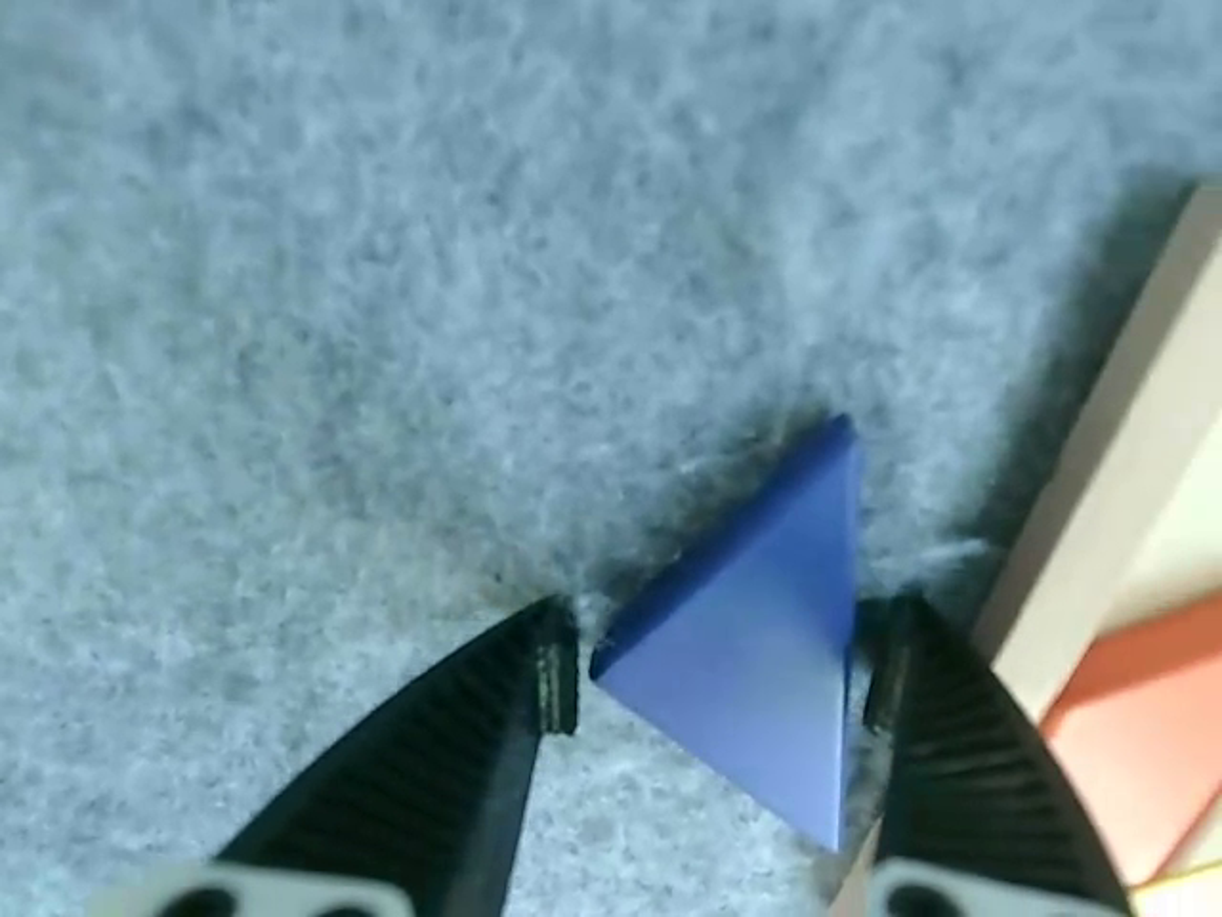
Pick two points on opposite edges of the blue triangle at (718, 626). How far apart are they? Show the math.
Physical span ≈ 3.1 cm
Edges: (614, 621), (850, 634)
Apparent span = √((850 − 614)² + (634 − 621)²) = 236 px
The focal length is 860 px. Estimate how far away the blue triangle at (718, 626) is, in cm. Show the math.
Depth = focal length × physical span / apparent span = 860 × 3.1 / 236 = 11.3 cm
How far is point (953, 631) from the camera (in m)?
0.105
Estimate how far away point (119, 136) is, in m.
0.094
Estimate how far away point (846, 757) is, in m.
0.113
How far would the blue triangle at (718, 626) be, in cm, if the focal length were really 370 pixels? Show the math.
Depth = focal length × physical span / apparent span = 370 × 3.1 / 236 = 4.9 cm
